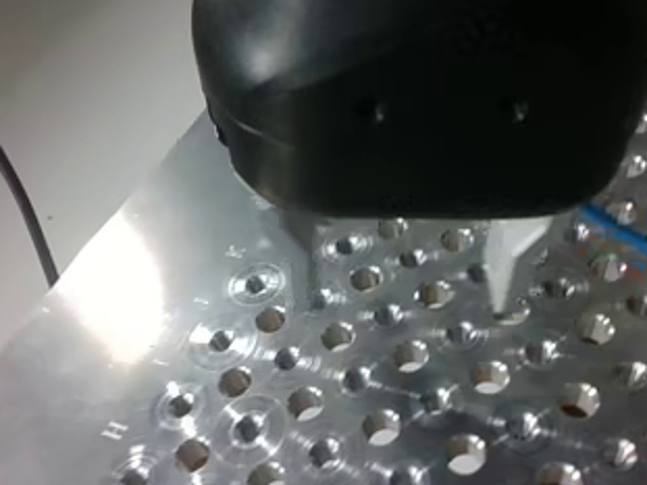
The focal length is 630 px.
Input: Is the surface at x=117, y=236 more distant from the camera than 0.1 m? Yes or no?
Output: Yes.
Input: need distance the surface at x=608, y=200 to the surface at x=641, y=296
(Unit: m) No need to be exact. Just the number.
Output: 0.03
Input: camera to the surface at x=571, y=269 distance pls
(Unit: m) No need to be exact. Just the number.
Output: 0.16
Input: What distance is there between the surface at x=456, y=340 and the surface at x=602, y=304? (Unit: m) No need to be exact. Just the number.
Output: 0.04
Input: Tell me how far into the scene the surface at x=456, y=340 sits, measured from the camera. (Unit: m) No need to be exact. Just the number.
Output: 0.16
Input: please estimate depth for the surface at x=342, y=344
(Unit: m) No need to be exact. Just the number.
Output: 0.16
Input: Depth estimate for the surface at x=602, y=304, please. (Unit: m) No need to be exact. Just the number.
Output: 0.15
